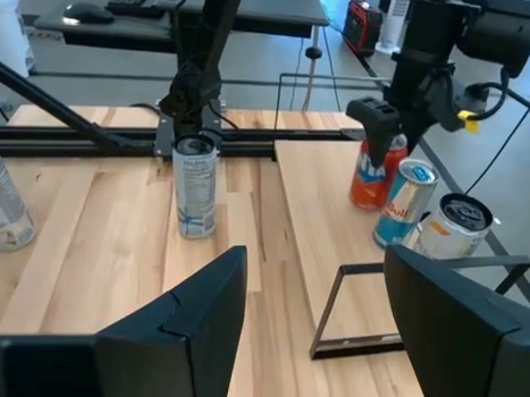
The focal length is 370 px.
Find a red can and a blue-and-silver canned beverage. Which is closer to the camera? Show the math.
Red can: pixel (372, 179), depth ≈ 54.4 cm
Blue-and-silver canned beverage: pixel (193, 146), depth ≈ 48.7 cm
Compare the depths: 48.7 < 54.4
Closer to the camera: blue-and-silver canned beverage
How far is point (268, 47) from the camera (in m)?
3.346
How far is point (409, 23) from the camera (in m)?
0.409
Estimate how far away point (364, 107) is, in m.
0.423
